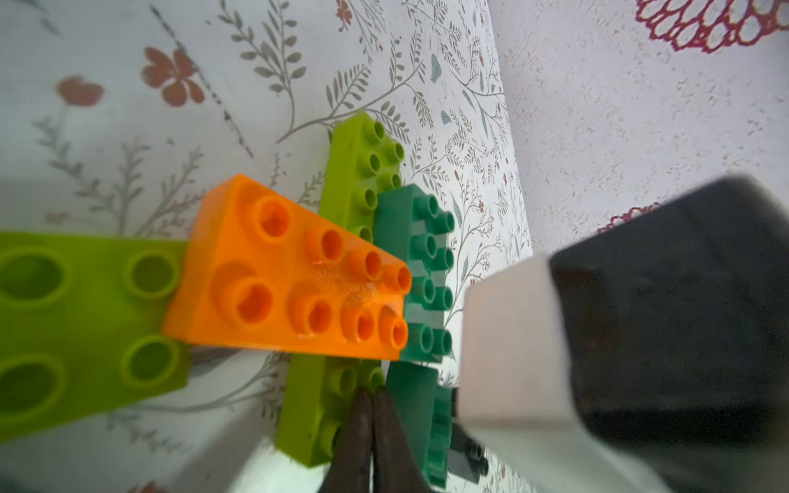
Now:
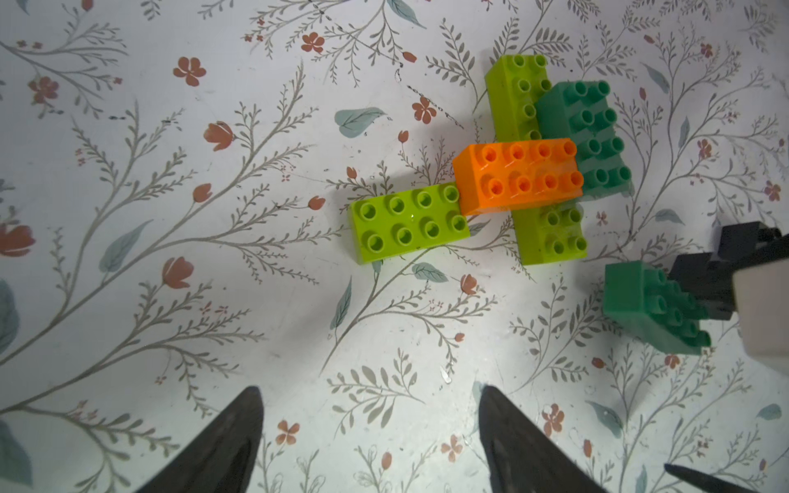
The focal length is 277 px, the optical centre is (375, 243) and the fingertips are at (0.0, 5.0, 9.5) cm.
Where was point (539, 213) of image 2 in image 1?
[328, 362]
